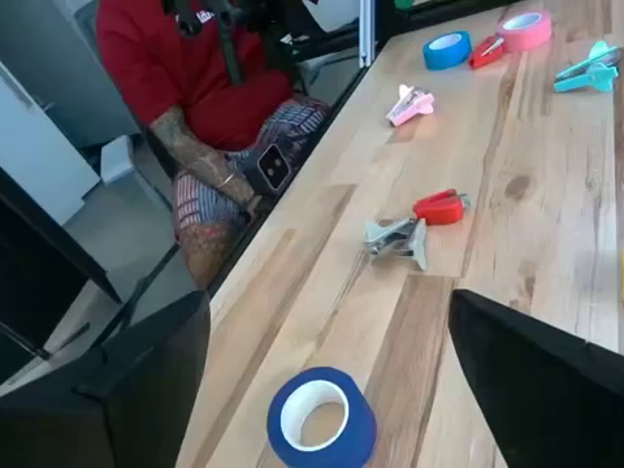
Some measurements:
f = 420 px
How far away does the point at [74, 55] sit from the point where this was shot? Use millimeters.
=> The camera is 2283 mm from the point at [74, 55].
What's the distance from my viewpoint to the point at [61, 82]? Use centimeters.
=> 238.8 cm from the camera.
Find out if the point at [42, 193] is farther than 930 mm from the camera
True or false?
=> true
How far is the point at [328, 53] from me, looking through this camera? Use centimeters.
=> The point at [328, 53] sits about 82.7 cm away.
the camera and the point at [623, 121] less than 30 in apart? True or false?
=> true
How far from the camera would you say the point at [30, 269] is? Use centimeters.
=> The point at [30, 269] sits about 142.4 cm away.
